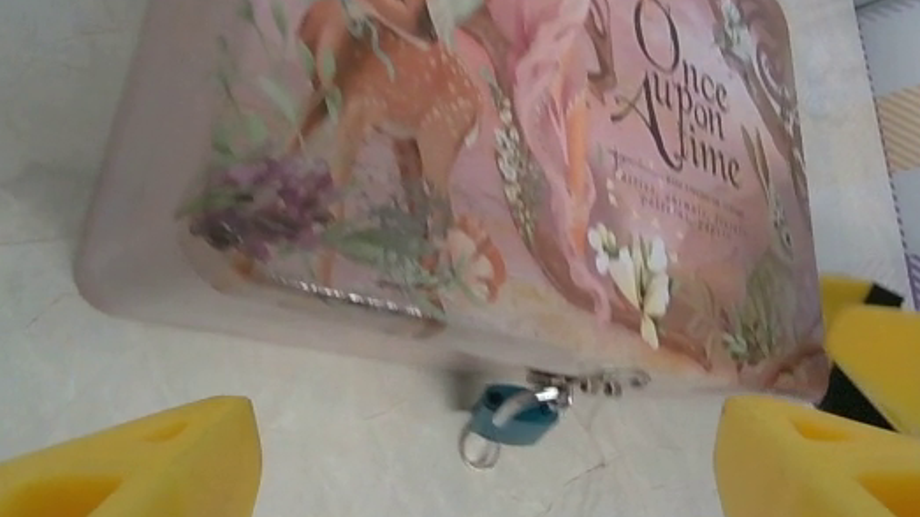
Sideways distance, fingertips to the padlock at (512, 414), in mm?
Answer:
9 millimetres right
